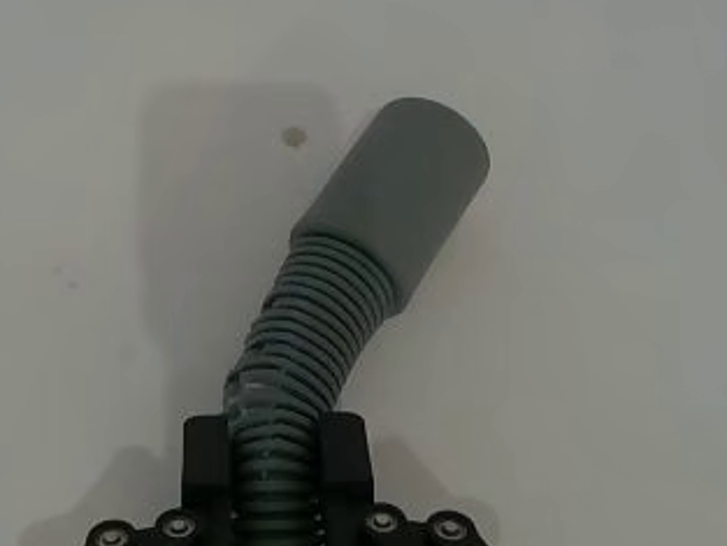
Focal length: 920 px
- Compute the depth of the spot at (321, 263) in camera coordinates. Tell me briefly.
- About 17.9 centimeters from the camera.
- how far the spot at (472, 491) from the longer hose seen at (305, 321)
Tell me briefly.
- roughly 4.7 centimeters
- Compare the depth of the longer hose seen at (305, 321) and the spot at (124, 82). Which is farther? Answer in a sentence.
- I think the spot at (124, 82).
